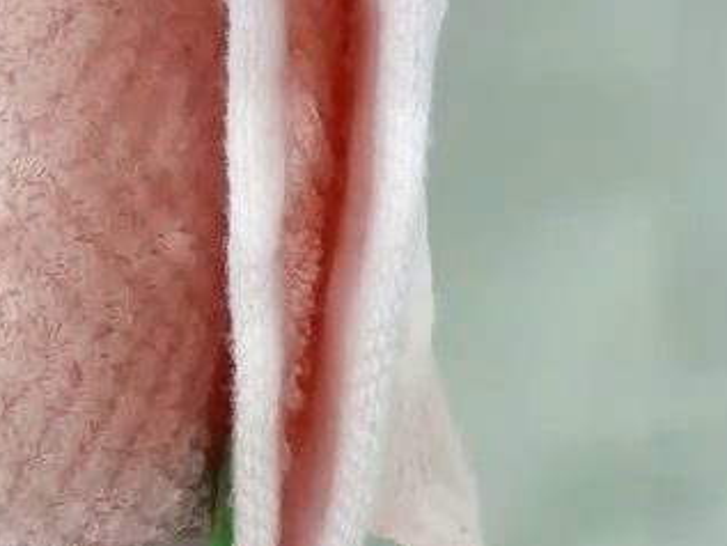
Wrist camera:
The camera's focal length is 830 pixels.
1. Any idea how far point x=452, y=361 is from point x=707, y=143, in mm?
Around 207 mm, point to point.
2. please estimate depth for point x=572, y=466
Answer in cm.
51.4 cm.
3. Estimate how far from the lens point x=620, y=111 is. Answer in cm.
It's 47.8 cm away.
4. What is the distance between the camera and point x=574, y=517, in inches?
20.4 in.
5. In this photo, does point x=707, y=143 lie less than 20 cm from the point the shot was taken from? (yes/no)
no
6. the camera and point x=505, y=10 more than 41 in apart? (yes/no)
no
